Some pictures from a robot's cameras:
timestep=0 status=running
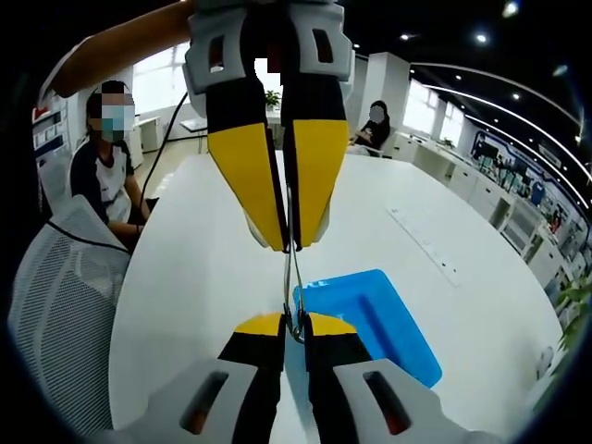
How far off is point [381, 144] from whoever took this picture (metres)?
2.054 meters
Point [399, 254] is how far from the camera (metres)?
0.344 meters
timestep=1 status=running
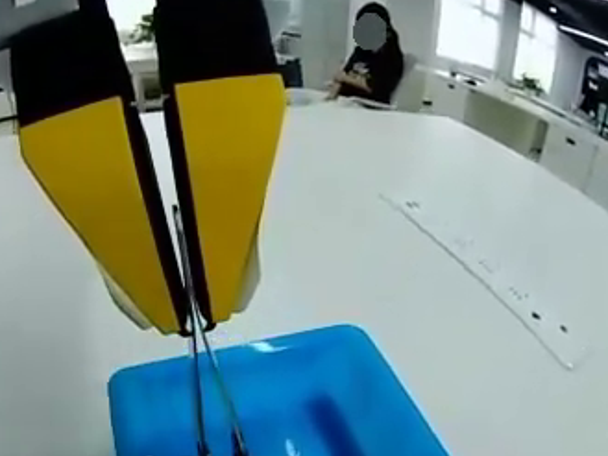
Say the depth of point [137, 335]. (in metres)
0.226 meters
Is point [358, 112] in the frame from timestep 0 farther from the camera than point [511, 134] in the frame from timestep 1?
yep
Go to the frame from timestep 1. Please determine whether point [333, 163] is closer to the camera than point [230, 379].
nope
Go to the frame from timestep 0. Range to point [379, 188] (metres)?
0.587 meters
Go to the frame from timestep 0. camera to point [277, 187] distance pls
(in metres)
0.069 meters
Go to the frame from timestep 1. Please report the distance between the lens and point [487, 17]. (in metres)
4.674 meters
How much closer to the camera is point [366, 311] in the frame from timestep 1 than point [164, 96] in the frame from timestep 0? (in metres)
2.533 meters
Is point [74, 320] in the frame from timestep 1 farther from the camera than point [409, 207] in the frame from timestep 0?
nope
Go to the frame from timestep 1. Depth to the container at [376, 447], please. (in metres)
0.164 meters
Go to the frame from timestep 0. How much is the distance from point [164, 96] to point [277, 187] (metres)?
4.890 meters
